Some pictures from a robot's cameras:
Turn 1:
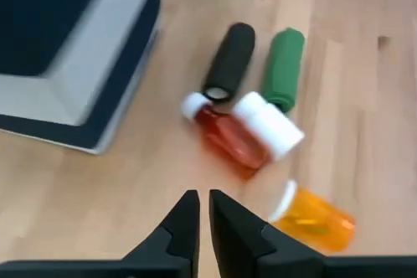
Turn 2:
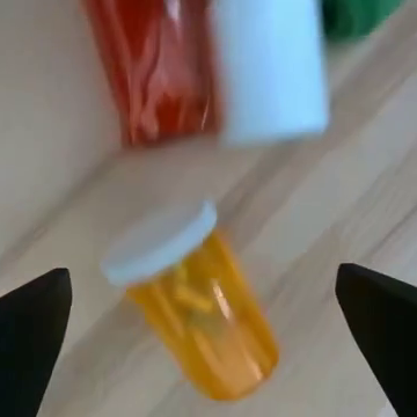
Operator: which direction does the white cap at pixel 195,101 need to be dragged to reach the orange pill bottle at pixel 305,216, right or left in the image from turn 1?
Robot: right
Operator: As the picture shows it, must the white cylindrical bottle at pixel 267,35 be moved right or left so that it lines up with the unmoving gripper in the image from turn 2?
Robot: left
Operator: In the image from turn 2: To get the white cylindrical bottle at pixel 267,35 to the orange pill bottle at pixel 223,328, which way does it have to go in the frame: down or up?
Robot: down
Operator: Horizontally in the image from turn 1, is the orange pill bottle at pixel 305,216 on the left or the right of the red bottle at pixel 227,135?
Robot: right
